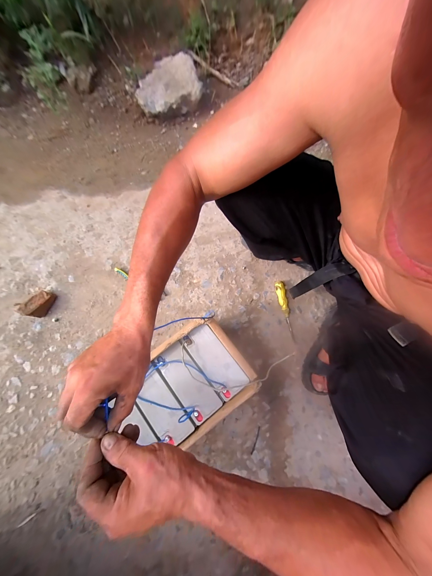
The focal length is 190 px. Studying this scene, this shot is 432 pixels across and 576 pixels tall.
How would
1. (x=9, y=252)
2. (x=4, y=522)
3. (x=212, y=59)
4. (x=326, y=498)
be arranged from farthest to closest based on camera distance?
(x=212, y=59)
(x=9, y=252)
(x=4, y=522)
(x=326, y=498)

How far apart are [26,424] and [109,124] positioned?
1129mm

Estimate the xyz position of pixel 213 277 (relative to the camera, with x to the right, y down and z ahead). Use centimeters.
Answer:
(-0.9, -3.6, 67.2)

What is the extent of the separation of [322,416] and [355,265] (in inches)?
18.82

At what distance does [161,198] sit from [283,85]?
17.1 cm

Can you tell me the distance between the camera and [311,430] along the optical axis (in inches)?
22.27

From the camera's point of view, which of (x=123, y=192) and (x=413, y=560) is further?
(x=123, y=192)

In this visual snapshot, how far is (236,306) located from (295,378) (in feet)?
0.947

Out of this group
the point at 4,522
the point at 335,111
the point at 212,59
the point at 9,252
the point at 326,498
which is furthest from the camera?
the point at 212,59

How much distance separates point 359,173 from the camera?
0.670 ft

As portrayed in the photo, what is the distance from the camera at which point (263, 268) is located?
0.679m

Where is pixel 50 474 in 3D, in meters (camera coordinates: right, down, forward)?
(-0.477, 0.539, 0.549)

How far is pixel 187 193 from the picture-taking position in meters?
0.261

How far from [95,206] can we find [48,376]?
613 mm

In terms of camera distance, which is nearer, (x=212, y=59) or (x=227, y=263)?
(x=227, y=263)

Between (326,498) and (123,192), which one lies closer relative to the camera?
(326,498)

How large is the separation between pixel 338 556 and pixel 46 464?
75.8cm

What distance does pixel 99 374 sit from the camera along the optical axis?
0.206 m

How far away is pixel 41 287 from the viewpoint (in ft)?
2.184

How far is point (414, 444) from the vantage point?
20.2 cm

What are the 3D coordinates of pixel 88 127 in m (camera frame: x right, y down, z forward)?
(-0.533, -0.671, 0.797)

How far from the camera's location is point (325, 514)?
209 millimetres

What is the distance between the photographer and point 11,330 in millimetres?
632
